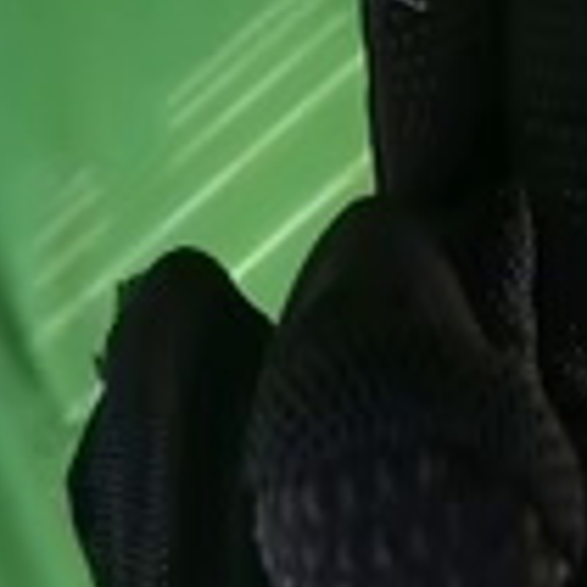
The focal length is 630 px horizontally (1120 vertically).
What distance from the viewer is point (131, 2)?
1176mm

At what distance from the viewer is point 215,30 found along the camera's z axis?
118.0cm

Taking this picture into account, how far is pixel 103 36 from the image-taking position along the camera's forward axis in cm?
119.1

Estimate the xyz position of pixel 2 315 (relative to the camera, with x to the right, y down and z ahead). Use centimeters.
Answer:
(-54.2, 2.5, 130.1)

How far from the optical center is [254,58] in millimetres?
1189

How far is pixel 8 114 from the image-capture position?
1228 mm

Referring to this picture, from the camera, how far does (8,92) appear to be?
1219mm

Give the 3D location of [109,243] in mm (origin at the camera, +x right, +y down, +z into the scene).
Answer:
(-340, -52, 1265)

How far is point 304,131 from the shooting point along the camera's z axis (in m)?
1.225

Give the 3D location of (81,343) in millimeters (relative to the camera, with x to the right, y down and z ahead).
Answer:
(-406, 57, 1314)

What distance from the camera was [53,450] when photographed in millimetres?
1350

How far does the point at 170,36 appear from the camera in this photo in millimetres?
1186
